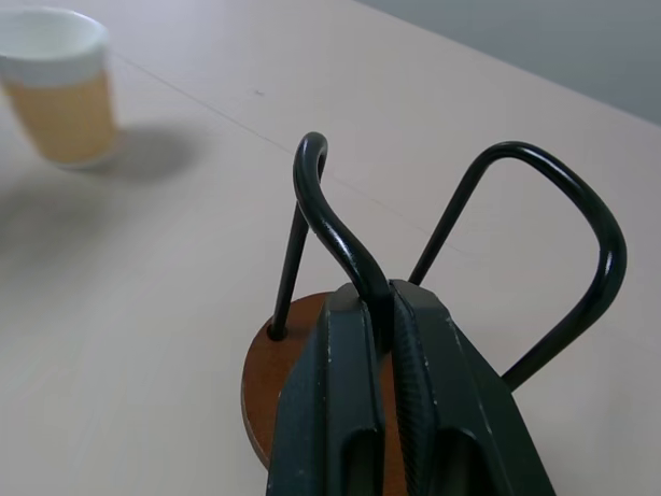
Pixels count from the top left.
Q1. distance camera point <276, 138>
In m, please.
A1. 0.376

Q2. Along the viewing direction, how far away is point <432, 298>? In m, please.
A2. 0.082

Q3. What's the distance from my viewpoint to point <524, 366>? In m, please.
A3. 0.113

